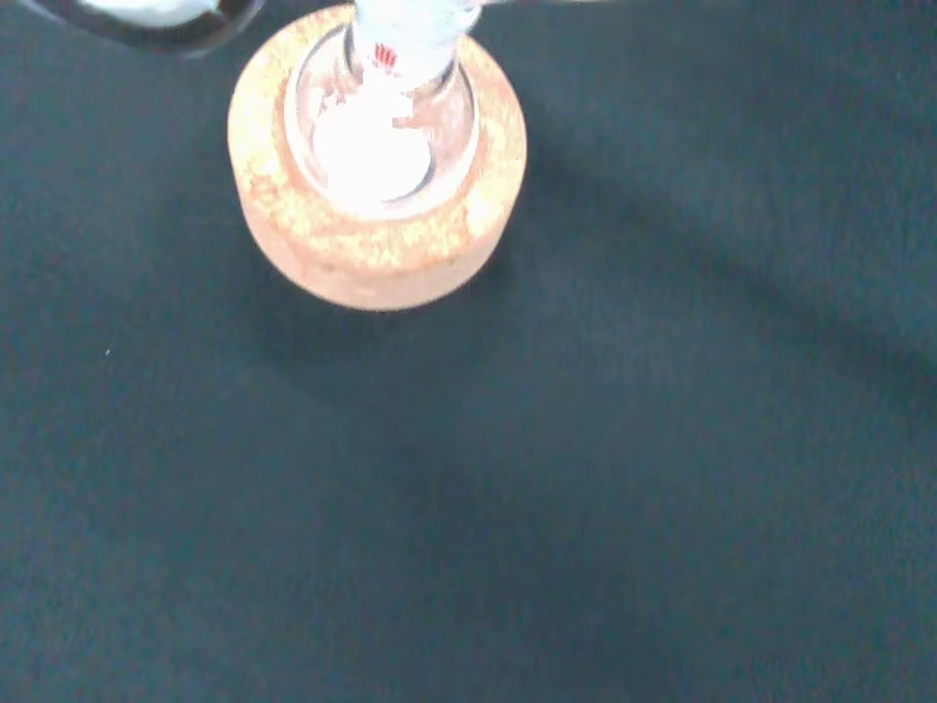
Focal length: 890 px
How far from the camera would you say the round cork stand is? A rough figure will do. 228 millimeters.
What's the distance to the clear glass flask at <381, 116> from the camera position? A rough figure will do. 219 millimeters.
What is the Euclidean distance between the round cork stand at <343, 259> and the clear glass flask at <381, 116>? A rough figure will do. 37 millimeters.
